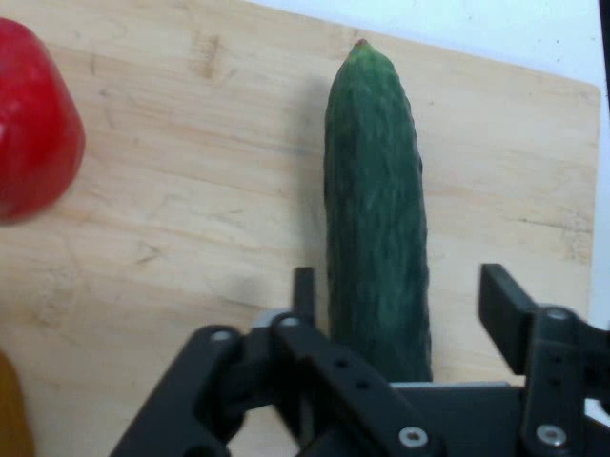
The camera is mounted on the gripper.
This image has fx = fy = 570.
(1) In this picture, how far from the camera is pixel (388, 16)? Tell me briefly.
Solution: Somewhere near 29.1 cm.
(2) At which pixel can you see the wooden cutting board, and how far away, in cm? If it isn't there, say "NOT_FOUND".
Solution: (171, 219), 24.5 cm
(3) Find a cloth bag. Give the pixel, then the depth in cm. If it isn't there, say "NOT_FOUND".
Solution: NOT_FOUND
(4) Give the pixel coordinates of the long dark green cucumber. If it isn't there, say "NOT_FOUND".
Solution: (376, 209)
(5) If I'm looking through this camera, how far away is pixel (532, 188)? Tell me briefly.
Solution: Somewhere near 26.8 cm.
(6) Checking: how far is the red toy pepper from my camera right now? Tell me briefly. If it isn't there, say "NOT_FOUND".
Solution: Roughly 19.2 cm from the viewpoint.
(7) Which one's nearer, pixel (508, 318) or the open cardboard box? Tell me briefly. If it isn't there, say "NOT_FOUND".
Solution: NOT_FOUND
